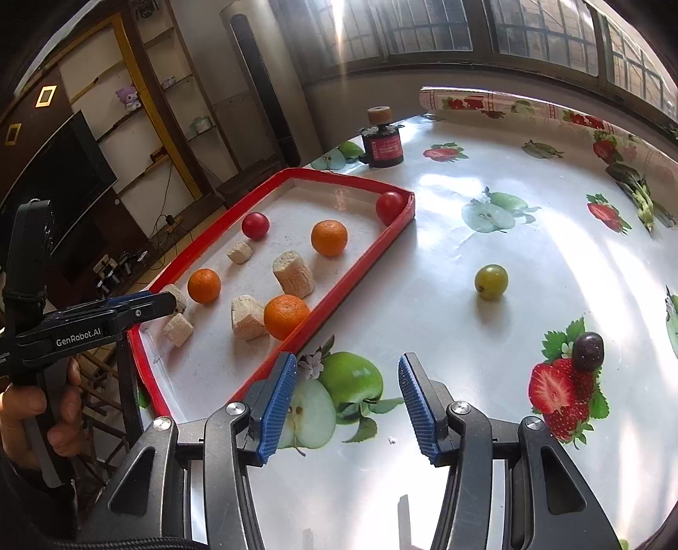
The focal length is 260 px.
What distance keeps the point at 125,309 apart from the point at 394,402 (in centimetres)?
19.2

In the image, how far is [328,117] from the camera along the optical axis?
67.08 inches

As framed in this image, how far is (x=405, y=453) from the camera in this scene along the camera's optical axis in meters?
0.130

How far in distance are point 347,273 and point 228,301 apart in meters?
0.130

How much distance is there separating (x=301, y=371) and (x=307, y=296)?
6.9 cm

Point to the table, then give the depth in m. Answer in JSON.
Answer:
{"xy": [487, 212], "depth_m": 0.243}

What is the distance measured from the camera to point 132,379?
0.181 m

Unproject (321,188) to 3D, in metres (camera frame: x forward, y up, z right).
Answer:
(0.324, 0.136, -0.031)

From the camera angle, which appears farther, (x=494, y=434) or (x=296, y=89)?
(x=296, y=89)

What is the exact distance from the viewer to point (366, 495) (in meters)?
0.118

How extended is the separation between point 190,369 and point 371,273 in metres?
0.189

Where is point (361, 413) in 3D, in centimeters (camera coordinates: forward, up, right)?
(15.4, -7.8, 1.0)

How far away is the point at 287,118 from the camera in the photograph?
153.6 cm

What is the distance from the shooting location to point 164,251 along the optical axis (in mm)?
1384

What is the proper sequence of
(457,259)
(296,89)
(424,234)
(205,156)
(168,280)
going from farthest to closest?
(205,156), (296,89), (168,280), (424,234), (457,259)

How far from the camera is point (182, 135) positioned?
4.427ft

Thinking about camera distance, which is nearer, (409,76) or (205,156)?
(409,76)

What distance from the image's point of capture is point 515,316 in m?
0.165
